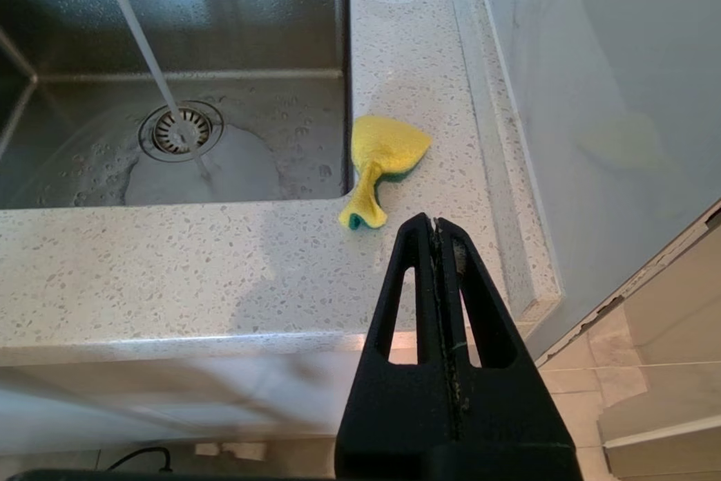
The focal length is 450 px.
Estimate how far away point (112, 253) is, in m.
0.26
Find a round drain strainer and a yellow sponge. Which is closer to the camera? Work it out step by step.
Round drain strainer: pixel (163, 144), depth ≈ 61.0 cm
Yellow sponge: pixel (390, 144), depth ≈ 29.7 cm
Depths: 29.7 < 61.0
Closer to the camera: yellow sponge
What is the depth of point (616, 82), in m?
0.18
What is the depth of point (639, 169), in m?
0.17
